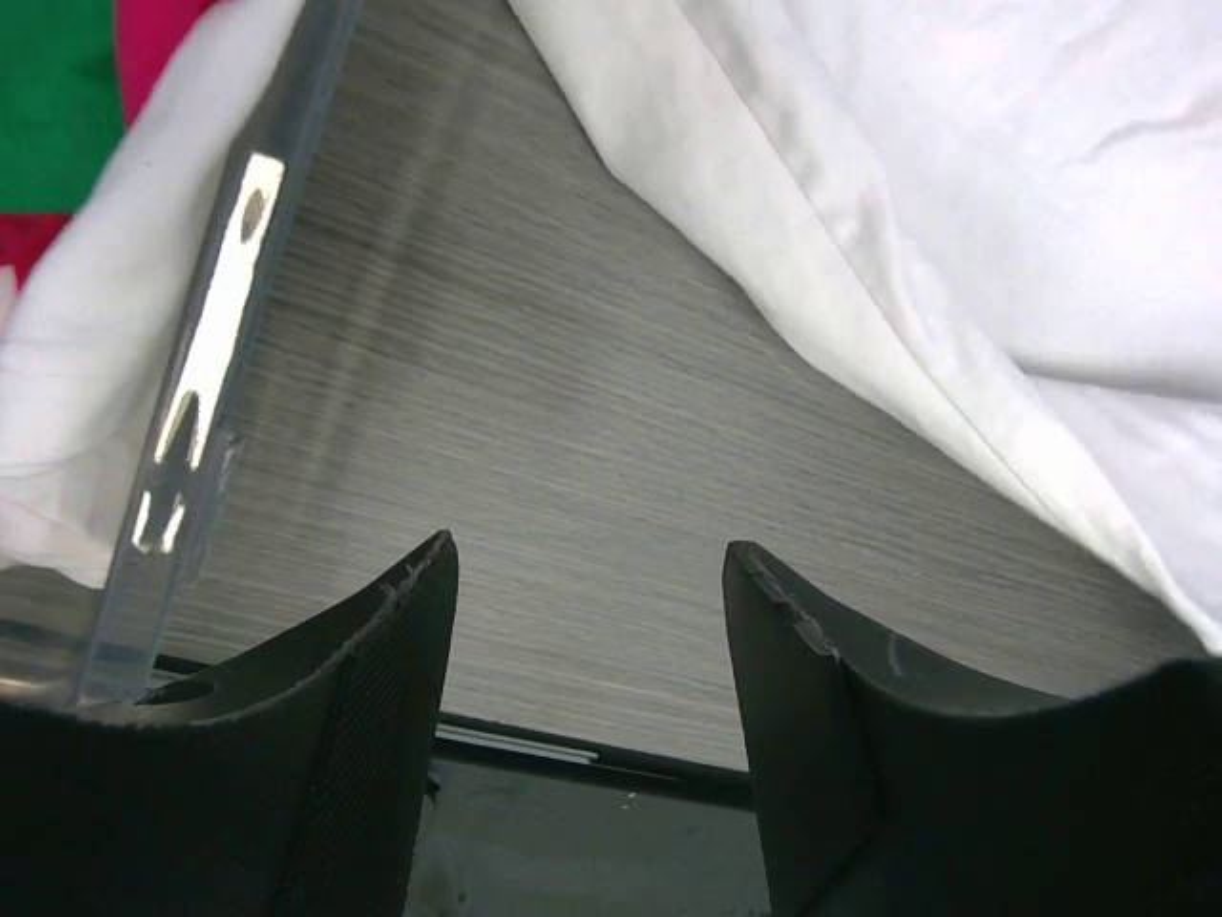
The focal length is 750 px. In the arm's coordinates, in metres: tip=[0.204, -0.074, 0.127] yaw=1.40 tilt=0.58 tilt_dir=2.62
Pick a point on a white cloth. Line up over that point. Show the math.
White cloth: pixel (96, 314)
Where the gripper would land: (521, 404)
Error right in the image ≈ -0.090 m
Error up in the image ≈ 0.046 m
Image right, in the arm's axes = (cos(yaw), sin(yaw)) = (cos(1.40), sin(1.40)) = (0.170, 0.985)
Image up, in the arm's axes = (-sin(yaw), cos(yaw)) = (-0.985, 0.170)
Move = error right × image right + error up × image up = -0.090 × (0.170, 0.985) + 0.046 × (-0.985, 0.170) = (-0.061, -0.081) m
Target = tip + move = (0.204, -0.074) + (-0.061, -0.081) = (0.143, -0.155) m
Distance to move = √((-0.061)² + (-0.081)²) = 0.101 m
Lined up to begin with (within 0.02 m)? 0.101 ≥ 0.02, so no
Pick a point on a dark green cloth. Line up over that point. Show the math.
Dark green cloth: pixel (62, 106)
Where the gripper would land: (521, 404)
Error right in the image ≈ -0.107 m
Error up in the image ≈ 0.087 m
Image right, in the arm's axes = (cos(yaw), sin(yaw)) = (cos(1.40), sin(1.40)) = (0.170, 0.985)
Image up, in the arm's axes = (-sin(yaw), cos(yaw)) = (-0.985, 0.170)
Move = error right × image right + error up × image up = -0.107 × (0.170, 0.985) + 0.087 × (-0.985, 0.170) = (-0.104, -0.091) m
Target = tip + move = (0.204, -0.074) + (-0.104, -0.091) = (0.100, -0.165) m
Distance to move = √((-0.104)² + (-0.091)²) = 0.138 m
Lined up to begin with (within 0.02 m)? 0.138 ≥ 0.02, so no
